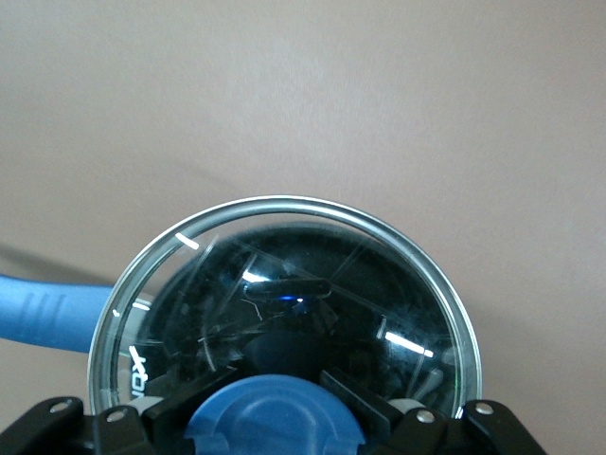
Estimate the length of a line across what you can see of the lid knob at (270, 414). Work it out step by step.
Physical size ≈ 4.8 cm
Endpoints: (193, 414), (352, 414)
Size in the image = 352 − 193 = 159 px
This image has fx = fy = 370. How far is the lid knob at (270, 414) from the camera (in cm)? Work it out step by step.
Distance from the camera = focal length × physical size ÷ size in the image = 370 × 4.8 ÷ 159 = 11.2 cm
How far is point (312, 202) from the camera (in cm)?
16.9
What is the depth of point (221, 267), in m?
0.168
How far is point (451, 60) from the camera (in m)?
0.238
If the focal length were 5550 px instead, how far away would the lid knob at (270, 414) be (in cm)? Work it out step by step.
Distance from the camera = focal length × physical size ÷ size in the image = 5550 × 4.8 ÷ 159 = 167.5 cm
